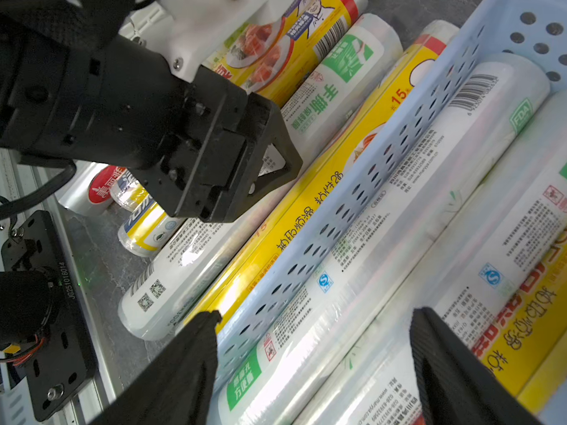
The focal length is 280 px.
how much to nudge the hand left or right for the white roll at (472,270)
Measure in inches. Reply in plain English.
Answer:
Roughly 3.6 inches to the right for the white roll at (472,270).
From the camera, how far is the white roll at (472,270) in inches? Tell me briefly.
Answer:
About 6.3 inches from the camera.
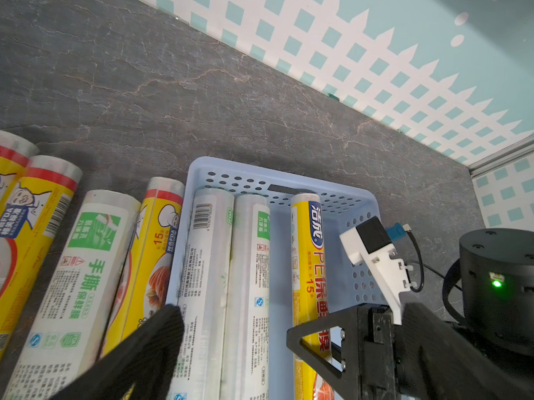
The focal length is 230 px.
how much to nudge the hand left or right for the basket at (348,204)
Measure in inches. Tell me briefly.
Answer:
Roughly 3.6 inches to the right for the basket at (348,204).
From the camera, how far is the basket at (348,204) in inches? Tell me briefly.
Answer:
About 13.6 inches from the camera.
